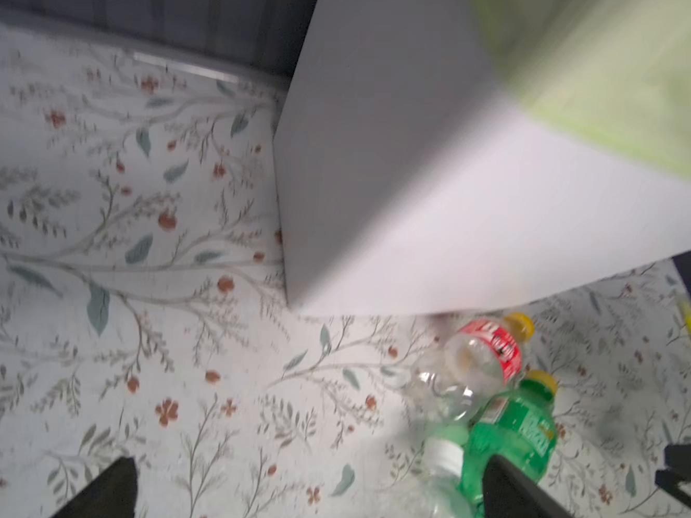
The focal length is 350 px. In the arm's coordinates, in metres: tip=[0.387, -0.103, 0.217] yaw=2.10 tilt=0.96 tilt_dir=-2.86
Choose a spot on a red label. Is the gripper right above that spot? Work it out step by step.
Red label: at (490, 332)
Where the gripper would land: (216, 469)
Error right in the picture ≈ 0.233 m
Error up in the picture ≈ 0.103 m
Picture right, in the arm's axes = (cos(yaw), sin(yaw)) = (cos(2.10), sin(2.10)) = (-0.505, 0.863)
Picture up, in the arm's axes = (-sin(yaw), cos(yaw)) = (-0.863, -0.505)
Move = error right · picture right + error up · picture up = 0.233 · (-0.505, 0.863) + 0.103 · (-0.863, -0.505) = (-0.207, 0.149) m
Goal = tip + move = (0.387, -0.103) + (-0.207, 0.149) = (0.180, 0.046) m
Length of the move = √((-0.207)² + 0.149²) = 0.255 m
Lined up (within 0.02 m)? 0.255 ≥ 0.02, so no
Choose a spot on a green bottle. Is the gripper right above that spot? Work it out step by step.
Green bottle: at (514, 429)
Where the gripper would land: (216, 469)
Error right in the picture ≈ 0.243 m
Error up in the picture ≈ 0.025 m
Picture right, in the arm's axes = (cos(yaw), sin(yaw)) = (cos(2.10), sin(2.10)) = (-0.505, 0.863)
Picture up, in the arm's axes = (-sin(yaw), cos(yaw)) = (-0.863, -0.505)
Move = error right · picture right + error up · picture up = 0.243 · (-0.505, 0.863) + 0.025 · (-0.863, -0.505) = (-0.144, 0.197) m
Goal = tip + move = (0.387, -0.103) + (-0.144, 0.197) = (0.243, 0.094) m
Length of the move = √((-0.144)² + 0.197²) = 0.244 m
Lined up (within 0.02 m)? 0.244 ≥ 0.02, so no
